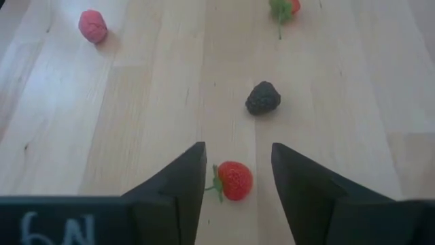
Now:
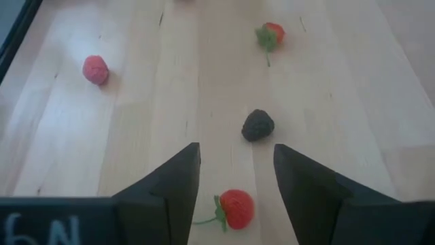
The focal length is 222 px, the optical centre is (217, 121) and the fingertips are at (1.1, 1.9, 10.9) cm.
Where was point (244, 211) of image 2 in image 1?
[242, 183]
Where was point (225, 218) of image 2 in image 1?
[222, 188]
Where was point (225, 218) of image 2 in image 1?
[222, 189]
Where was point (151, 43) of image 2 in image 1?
[154, 3]
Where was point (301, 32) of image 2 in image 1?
[317, 8]
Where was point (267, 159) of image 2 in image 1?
[269, 134]
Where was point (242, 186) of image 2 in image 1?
[241, 159]
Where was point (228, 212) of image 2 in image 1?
[225, 183]
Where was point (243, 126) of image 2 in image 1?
[248, 98]
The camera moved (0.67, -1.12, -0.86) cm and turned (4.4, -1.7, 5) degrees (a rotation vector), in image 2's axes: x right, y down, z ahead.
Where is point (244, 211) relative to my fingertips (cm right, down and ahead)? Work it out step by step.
In image 1: (242, 183)
Lens distortion: small
Corrected for the turn = (242, 183) rotated by (-4.4, 1.7, -5) degrees = (256, 199)
Disparity in x = 256 - 244 = 12 px
Pixels from centre = 256 - 217 = 39 px
Depth = (focal length * move right - pixels from centre * move ahead) / disparity = (222 * 0.67 - 39 * (-0.86)) / 12 = (148.74 - (-33.54)) / 12 = 182.28 / 12 = 15.2 cm
Right of the camera = (x - centre x) * depth / focal length = (244 - 217) * 15.2 / 222 = 1.8 cm
Down from the camera = (y - centre y) * depth / focal length = (211 - 121) * 15.2 / 222 = 6.2 cm
Offset = (right, down, depth) - fingertips = (1.8, 6.2, 15.2) - (1.1, 1.9, 10.9) = (0.7, 4.3, 4.3) cm
Between the fingers? no
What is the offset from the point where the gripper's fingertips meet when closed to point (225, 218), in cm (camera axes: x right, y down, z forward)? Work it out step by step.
In image 1: (222, 188)
Lens distortion: small, but the point shifts too little to triangulate reliably
Estimated depth: about 15.3 cm
Right of the camera = (x - centre x) * depth / focal length = (225 - 217) * 15.3 / 222 = 0.6 cm
Down from the camera = (y - centre y) * depth / focal length = (218 - 121) * 15.3 / 222 = 6.7 cm
Offset = (right, down, depth) - fingertips = (0.6, 6.7, 15.3) - (1.1, 1.9, 10.9) = (-0.5, 4.8, 4.4) cm
Between the fingers? no
